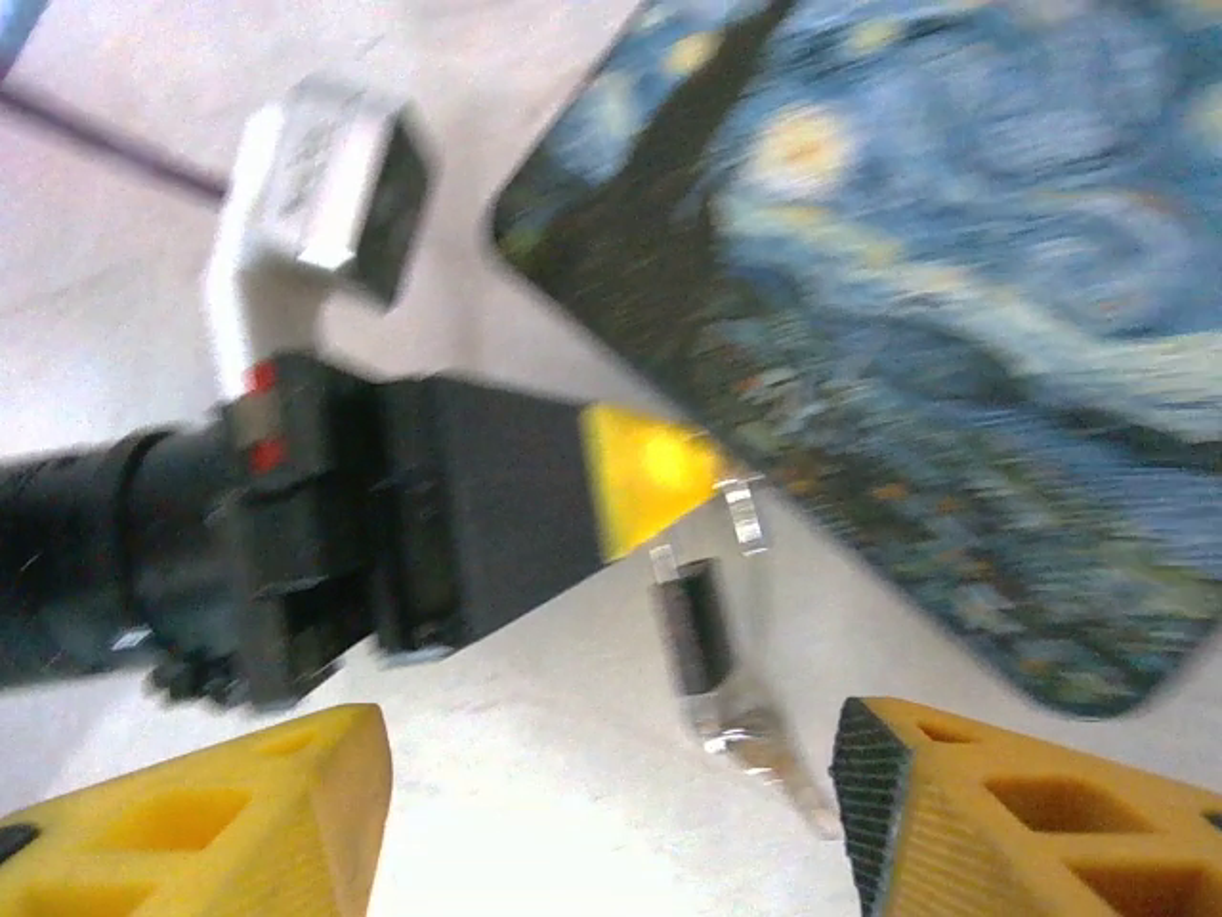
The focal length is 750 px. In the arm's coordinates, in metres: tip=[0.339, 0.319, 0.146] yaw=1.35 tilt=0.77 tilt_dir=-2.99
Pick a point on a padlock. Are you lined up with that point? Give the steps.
Padlock: pixel (692, 627)
Going straight down, the gripper lands at: (770, 689)
Gap right in the image: about -0.012 m
Gap up in the image: about 0.016 m
Image right, in the arm's axes = (cos(yaw), sin(yaw)) = (cos(1.35), sin(1.35)) = (0.219, 0.976)
Image up, in the arm's axes = (-sin(yaw), cos(yaw)) = (-0.976, 0.219)
Move = gap right * image right + gap up * image up = -0.012 * (0.219, 0.976) + 0.016 * (-0.976, 0.219) = (-0.018, -0.008) m
Target = tip + move = (0.339, 0.319) + (-0.018, -0.008) = (0.321, 0.311) m
Length of the move = sqrt((-0.018)^2 + (-0.008)^2) = 0.01970 m
Lined up (within 0.02 m)? 0.01970 < 0.02, so yes
